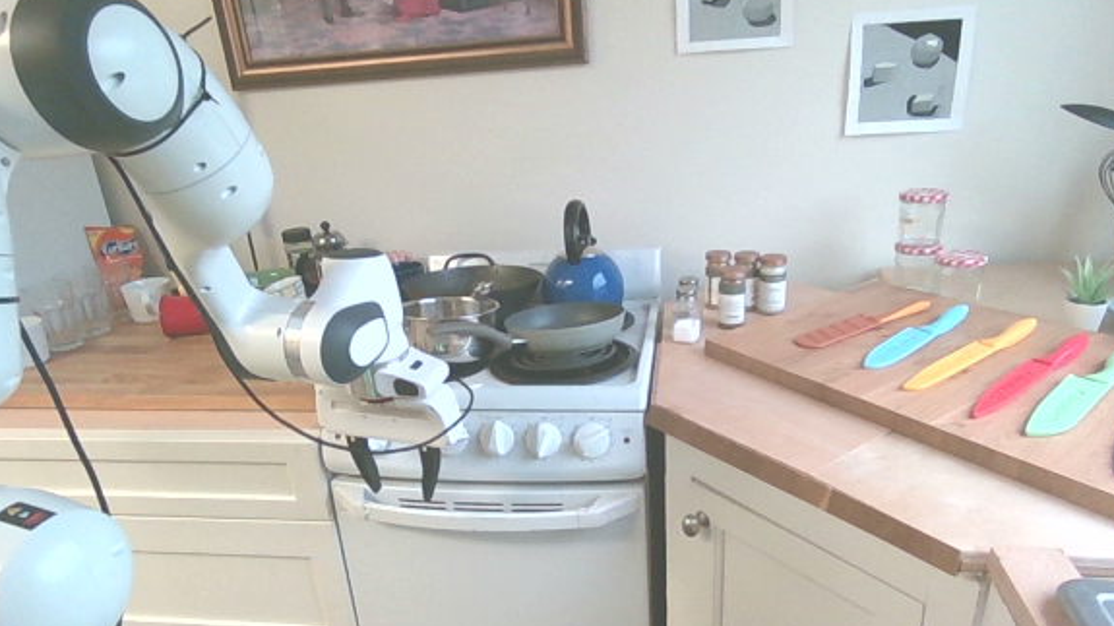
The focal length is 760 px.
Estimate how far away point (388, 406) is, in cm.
96.6
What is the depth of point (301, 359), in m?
0.81
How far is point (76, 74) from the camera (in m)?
0.45
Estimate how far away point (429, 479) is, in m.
1.01
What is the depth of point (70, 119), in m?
0.46
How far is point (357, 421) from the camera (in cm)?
99.5
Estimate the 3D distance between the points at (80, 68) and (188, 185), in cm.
17.4
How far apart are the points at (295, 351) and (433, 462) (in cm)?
26.5
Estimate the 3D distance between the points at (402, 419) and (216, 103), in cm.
45.7
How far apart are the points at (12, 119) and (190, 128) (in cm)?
14.0
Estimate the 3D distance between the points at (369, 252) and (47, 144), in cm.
40.7
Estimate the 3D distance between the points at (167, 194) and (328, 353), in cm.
23.3
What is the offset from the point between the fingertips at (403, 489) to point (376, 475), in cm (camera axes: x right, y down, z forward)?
-3.9, -1.8, 0.5
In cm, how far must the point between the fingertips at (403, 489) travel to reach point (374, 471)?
4.7
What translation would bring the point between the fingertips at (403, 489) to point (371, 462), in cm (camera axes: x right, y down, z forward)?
-4.3, -3.9, -1.2
